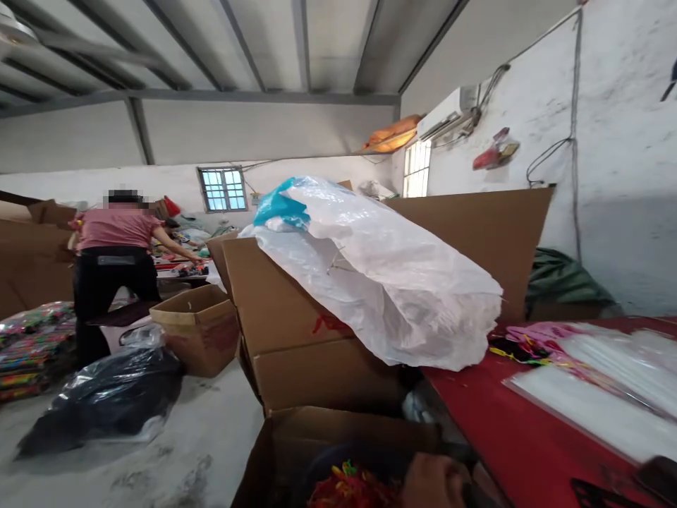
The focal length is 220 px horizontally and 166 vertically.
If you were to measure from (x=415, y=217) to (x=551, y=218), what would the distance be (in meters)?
1.344

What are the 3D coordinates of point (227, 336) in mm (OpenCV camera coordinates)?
(-697, 687, 1339)

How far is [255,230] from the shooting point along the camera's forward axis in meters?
0.569

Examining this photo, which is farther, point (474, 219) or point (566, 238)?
point (566, 238)

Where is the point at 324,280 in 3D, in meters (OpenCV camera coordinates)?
(-0.030, 0.069, 0.447)

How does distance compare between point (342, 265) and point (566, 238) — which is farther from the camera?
point (566, 238)

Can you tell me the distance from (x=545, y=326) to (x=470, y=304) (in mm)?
754

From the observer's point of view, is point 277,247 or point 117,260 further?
point 117,260

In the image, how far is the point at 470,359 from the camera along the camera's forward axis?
36.8 cm

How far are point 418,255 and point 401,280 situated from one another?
0.161 ft

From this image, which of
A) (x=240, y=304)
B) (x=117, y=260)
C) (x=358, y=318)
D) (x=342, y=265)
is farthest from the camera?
(x=117, y=260)

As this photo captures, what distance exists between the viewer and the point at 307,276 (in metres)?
0.450

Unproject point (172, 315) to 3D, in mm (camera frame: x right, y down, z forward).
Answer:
(-860, 424, 1069)

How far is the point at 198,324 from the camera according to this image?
3.419ft

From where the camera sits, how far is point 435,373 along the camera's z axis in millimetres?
594

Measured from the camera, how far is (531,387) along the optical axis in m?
0.550

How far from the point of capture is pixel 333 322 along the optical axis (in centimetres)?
67.5

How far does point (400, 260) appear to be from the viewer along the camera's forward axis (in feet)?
0.825

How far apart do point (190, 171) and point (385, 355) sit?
4410 millimetres

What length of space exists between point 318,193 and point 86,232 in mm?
1492

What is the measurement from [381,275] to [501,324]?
827 mm

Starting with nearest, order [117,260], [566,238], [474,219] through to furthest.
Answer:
1. [474,219]
2. [117,260]
3. [566,238]

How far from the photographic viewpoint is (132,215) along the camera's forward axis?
120.1 cm
